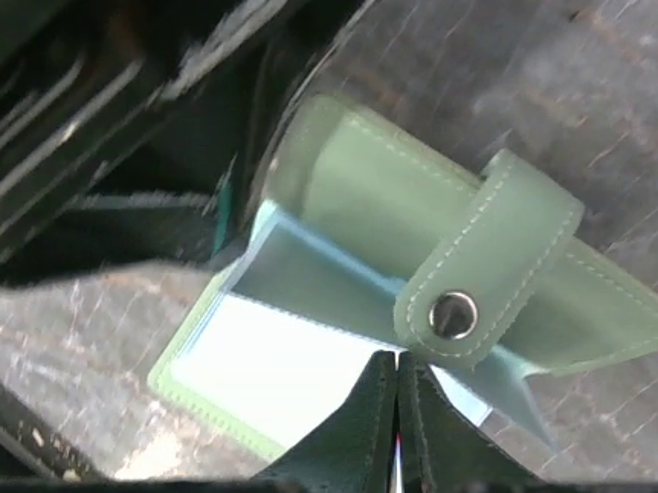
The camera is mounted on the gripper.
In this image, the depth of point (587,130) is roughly 19.6 cm.
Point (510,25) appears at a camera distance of 19.2 cm.
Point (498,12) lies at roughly 19.1 cm from the camera.
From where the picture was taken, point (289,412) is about 22.9 cm away.
